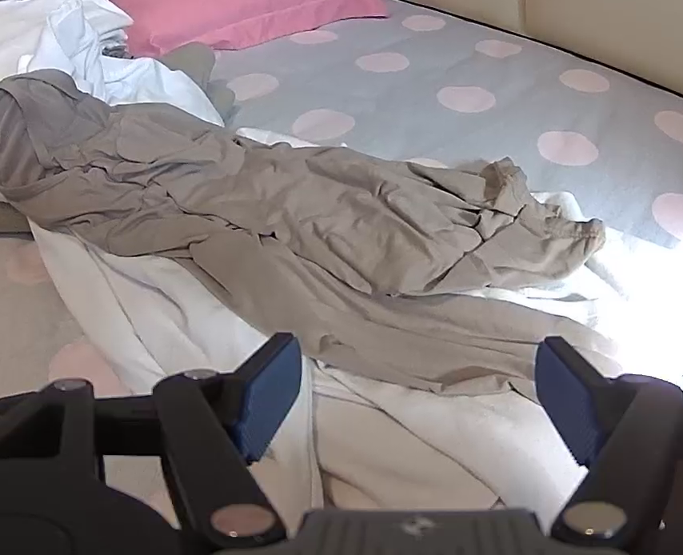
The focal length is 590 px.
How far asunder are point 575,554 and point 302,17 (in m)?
0.946

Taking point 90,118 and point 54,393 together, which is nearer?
point 54,393

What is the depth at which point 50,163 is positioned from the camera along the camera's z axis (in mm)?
450

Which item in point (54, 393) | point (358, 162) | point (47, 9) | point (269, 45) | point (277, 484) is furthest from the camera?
point (269, 45)

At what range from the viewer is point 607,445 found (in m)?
0.072

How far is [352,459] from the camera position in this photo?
0.309m

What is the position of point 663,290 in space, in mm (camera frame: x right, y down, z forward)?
(254, 16, 430)

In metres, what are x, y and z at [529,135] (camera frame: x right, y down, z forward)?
(0.205, -0.154, 0.622)

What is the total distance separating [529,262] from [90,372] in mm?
334

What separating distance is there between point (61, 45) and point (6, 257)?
7.69 inches

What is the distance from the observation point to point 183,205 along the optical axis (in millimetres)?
454

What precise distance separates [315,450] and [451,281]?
0.146 meters

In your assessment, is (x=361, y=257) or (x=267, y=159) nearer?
(x=361, y=257)

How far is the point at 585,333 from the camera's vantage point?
14.44 inches

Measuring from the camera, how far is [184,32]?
81.0 cm

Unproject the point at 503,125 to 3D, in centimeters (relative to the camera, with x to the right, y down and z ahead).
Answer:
(18.0, -16.9, 64.1)

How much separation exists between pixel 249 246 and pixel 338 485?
0.175 m

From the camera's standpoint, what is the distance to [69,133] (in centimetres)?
46.8

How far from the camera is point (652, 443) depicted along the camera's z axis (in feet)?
0.230

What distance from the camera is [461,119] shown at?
65.3 cm

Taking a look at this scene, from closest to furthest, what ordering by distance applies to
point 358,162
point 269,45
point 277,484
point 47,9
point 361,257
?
point 277,484
point 361,257
point 358,162
point 47,9
point 269,45

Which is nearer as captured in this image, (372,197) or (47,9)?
(372,197)

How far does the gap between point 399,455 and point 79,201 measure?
1.023 ft
